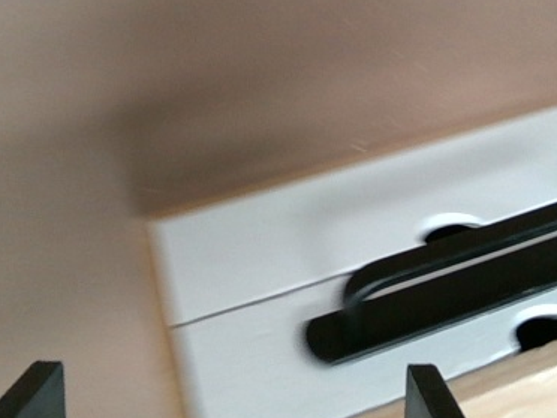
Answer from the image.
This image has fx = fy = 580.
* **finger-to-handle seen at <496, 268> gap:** 7 in
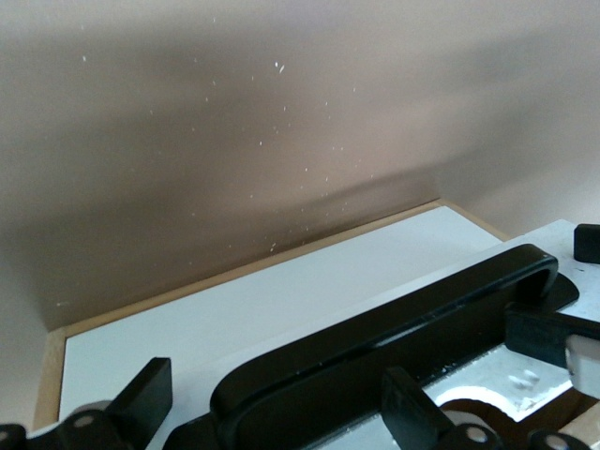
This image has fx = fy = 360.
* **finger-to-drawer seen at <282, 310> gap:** 4 in
